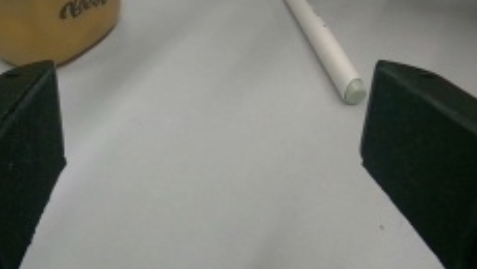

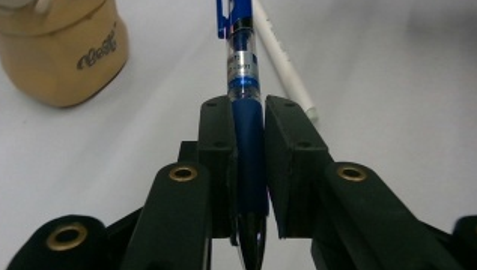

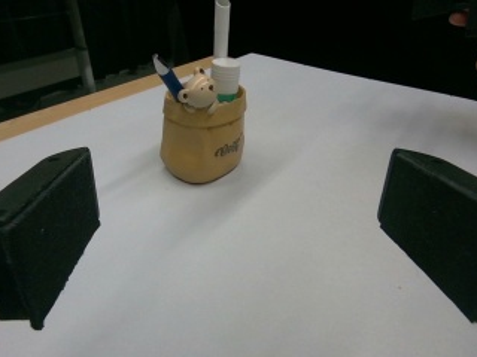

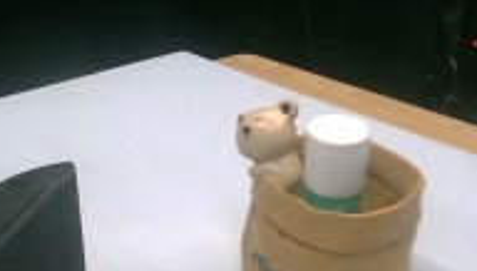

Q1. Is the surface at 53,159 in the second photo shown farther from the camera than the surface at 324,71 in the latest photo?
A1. no

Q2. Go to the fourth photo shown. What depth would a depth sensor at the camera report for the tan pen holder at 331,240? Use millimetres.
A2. 216 millimeters

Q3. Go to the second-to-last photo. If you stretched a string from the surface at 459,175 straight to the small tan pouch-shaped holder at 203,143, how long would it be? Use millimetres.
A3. 224 millimeters

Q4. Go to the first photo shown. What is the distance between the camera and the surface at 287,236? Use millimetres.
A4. 183 millimeters

